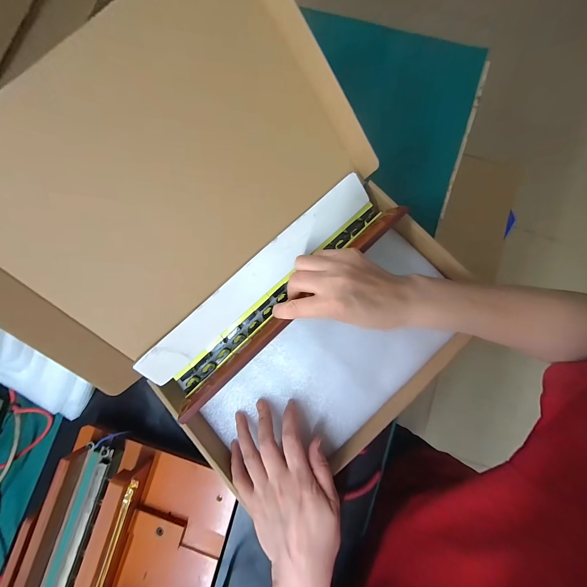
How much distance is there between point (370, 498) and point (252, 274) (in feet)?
0.995

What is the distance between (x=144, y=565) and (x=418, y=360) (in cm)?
38.5

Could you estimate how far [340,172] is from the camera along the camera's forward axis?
1.017 ft

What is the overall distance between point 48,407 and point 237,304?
0.254 m

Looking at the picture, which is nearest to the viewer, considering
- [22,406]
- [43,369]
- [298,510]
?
[298,510]

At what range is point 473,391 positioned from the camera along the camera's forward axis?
700 millimetres

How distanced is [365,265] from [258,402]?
7.99 inches

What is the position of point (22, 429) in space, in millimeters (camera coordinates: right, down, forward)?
(-342, 172, 315)

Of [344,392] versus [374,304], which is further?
[344,392]

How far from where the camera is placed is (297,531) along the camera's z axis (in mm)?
230

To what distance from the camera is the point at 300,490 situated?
0.240 m

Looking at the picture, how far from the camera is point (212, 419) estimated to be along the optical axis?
11.90 inches

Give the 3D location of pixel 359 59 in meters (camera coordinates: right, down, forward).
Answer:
(0.110, -0.394, 0.420)

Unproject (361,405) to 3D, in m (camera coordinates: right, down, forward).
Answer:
(0.081, 0.134, 0.297)

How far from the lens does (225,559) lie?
29.7 cm

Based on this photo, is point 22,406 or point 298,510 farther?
point 22,406

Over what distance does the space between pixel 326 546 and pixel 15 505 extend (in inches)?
15.54

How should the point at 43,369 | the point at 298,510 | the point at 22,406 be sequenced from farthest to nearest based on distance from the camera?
the point at 22,406 > the point at 43,369 > the point at 298,510

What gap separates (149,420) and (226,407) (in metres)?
0.113

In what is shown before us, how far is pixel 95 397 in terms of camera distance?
32.7cm

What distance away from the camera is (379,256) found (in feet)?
1.068

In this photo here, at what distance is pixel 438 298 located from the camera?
0.237 m
